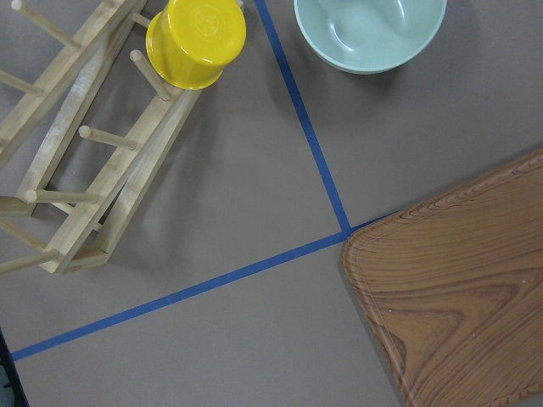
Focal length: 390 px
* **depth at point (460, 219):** 15 inches.
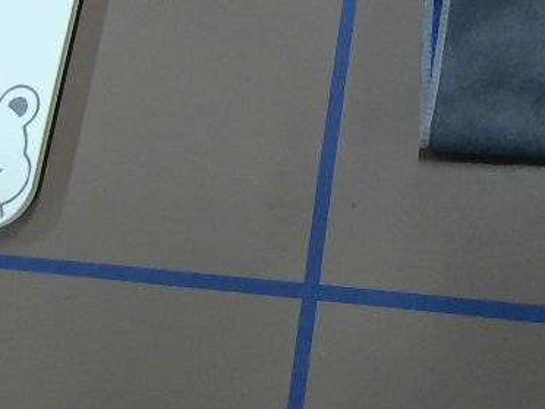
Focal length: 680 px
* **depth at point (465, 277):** 15 inches.
